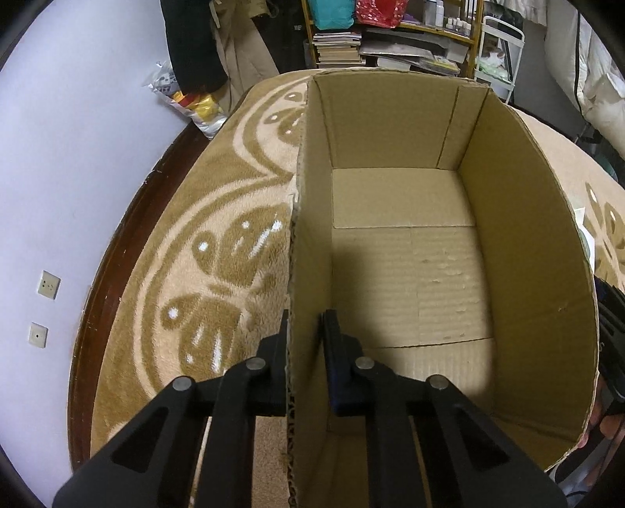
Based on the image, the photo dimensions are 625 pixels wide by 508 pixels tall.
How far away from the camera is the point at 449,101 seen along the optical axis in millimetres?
135

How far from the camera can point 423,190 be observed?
0.206 meters

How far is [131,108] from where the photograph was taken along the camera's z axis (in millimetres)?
630

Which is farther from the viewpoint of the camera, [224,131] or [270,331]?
[224,131]

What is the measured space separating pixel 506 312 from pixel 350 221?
152 mm

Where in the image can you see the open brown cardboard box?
(527,242)

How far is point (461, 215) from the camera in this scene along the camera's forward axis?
18.9 cm

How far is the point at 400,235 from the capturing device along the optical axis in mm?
193

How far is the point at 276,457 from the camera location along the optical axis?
13.8cm

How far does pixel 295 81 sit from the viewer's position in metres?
0.372

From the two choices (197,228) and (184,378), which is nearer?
(184,378)

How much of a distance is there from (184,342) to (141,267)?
0.123 m

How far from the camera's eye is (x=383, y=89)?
5.52 inches

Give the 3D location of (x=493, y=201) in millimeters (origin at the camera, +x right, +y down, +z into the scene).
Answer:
(150, -44, 150)

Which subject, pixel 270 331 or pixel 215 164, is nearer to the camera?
pixel 270 331

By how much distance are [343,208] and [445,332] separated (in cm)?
13.6

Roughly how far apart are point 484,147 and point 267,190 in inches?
8.67

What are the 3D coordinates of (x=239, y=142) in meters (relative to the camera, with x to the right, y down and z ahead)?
(-0.100, -0.162, 0.308)
